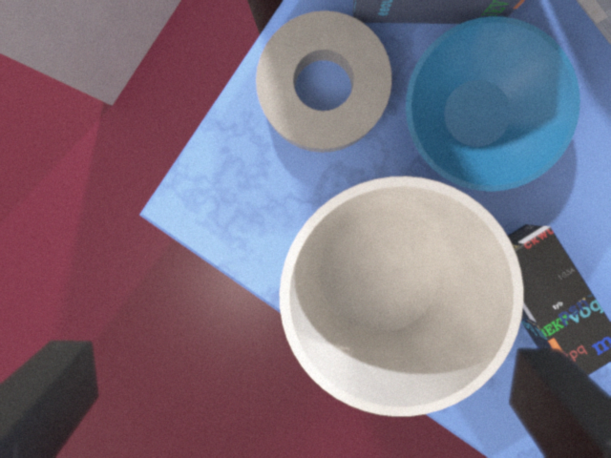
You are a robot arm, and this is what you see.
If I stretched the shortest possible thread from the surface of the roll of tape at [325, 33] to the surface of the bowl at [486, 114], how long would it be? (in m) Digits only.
0.010
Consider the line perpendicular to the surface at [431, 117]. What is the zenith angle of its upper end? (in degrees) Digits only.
42
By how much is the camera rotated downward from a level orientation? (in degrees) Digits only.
86
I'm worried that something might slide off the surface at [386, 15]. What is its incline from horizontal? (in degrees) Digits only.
90
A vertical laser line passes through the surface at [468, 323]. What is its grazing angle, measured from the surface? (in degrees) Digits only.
10
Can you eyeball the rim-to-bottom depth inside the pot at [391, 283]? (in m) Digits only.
0.069
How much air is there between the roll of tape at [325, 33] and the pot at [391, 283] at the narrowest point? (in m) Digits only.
0.029
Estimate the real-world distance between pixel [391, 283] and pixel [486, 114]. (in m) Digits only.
0.108
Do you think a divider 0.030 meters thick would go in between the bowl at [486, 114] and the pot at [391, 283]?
No.
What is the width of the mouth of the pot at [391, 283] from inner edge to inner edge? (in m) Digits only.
0.094
